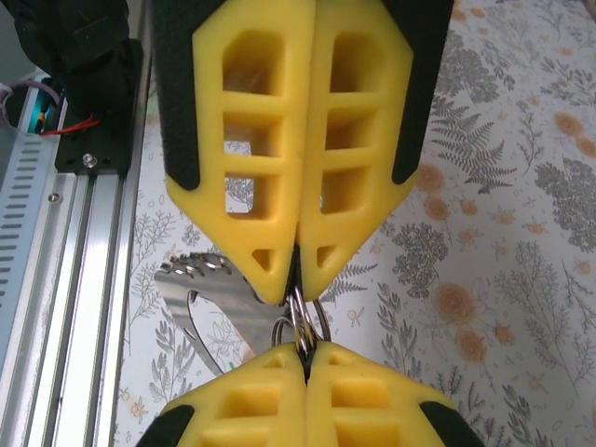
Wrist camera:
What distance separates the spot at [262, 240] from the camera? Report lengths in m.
approximately 0.075 m
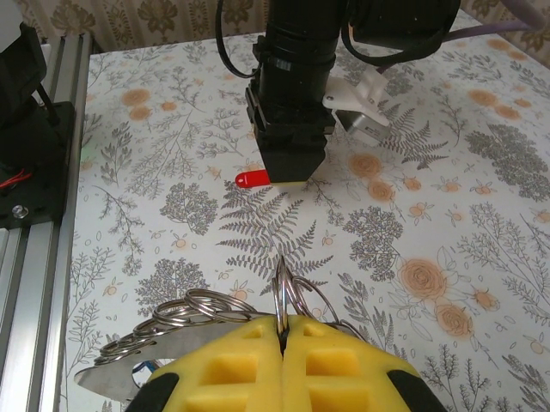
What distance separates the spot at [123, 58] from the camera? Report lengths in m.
approximately 0.538 m
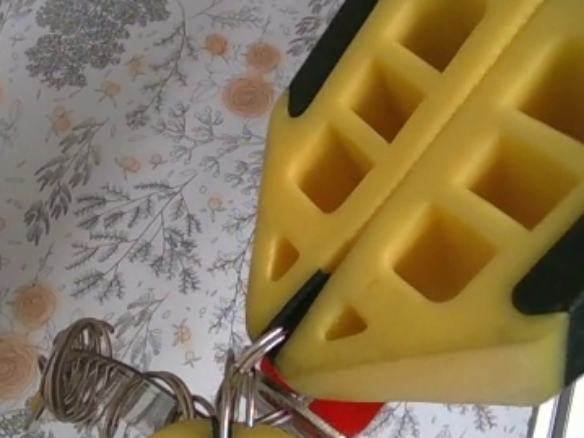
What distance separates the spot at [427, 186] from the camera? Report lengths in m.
approximately 0.083 m
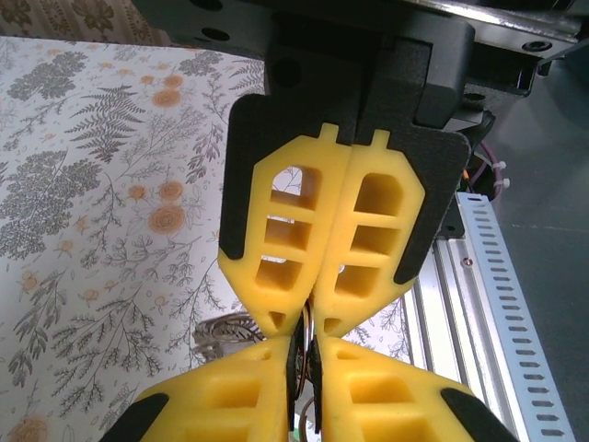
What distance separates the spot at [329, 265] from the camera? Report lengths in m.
approximately 0.091 m
